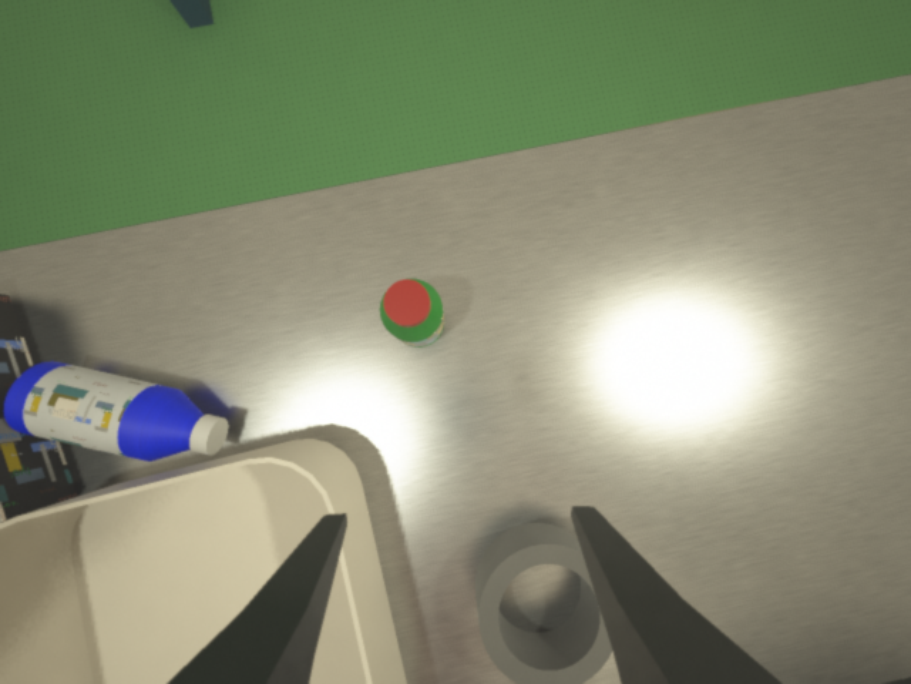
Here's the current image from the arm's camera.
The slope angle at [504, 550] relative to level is 89 degrees.
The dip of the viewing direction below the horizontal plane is 86 degrees.
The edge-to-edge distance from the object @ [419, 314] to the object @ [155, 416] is 0.153m.
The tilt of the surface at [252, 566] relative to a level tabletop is 0 degrees.
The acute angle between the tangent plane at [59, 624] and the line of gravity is 0 degrees.
